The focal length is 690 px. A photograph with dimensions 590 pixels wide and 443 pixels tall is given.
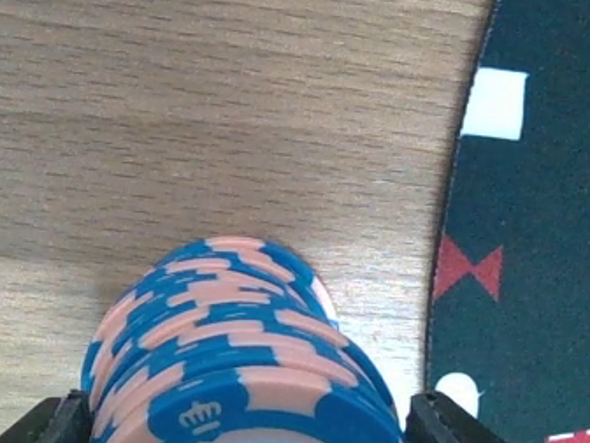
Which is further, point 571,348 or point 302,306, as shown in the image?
point 571,348

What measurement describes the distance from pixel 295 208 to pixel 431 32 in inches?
1.49

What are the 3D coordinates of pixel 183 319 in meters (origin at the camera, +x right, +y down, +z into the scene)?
(-0.015, 0.013, 0.092)

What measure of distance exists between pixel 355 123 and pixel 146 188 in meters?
0.038

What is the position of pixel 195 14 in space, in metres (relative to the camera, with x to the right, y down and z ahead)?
(-0.016, -0.034, 0.111)

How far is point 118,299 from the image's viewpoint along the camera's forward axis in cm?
11.3

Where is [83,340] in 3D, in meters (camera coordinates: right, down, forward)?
(-0.039, 0.022, 0.124)

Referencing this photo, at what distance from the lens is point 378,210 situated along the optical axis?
4.92 inches

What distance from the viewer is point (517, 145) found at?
0.123 m

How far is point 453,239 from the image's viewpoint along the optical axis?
0.126 metres

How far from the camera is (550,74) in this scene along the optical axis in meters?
0.121

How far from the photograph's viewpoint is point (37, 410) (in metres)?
0.086

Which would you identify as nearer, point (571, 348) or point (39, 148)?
point (39, 148)

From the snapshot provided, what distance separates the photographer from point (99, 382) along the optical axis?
3.77 inches

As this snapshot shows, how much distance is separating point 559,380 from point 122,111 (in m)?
0.096

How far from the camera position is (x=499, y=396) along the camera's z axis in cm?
13.6

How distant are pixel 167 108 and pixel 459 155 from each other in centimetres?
5.1

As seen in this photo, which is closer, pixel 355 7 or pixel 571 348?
pixel 355 7

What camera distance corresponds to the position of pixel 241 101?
0.382 ft

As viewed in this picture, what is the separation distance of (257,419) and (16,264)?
0.204 feet
